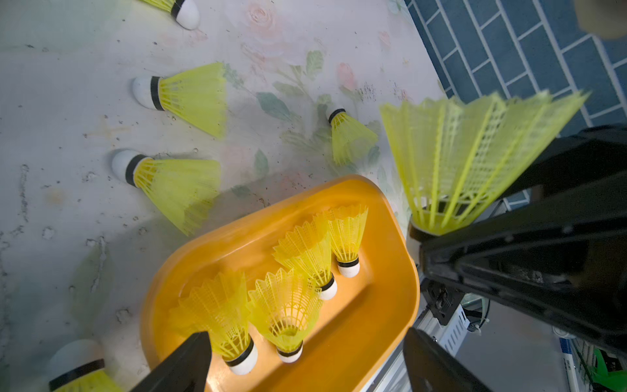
A string stretched from the spot at pixel [365, 161] to the spot at pixel [440, 91] would measure 13.7 inches.
Measured from the camera, the spot at pixel [365, 161] is 13.5 inches away.
The spot at pixel [217, 279] is at a depth of 7.8 inches.
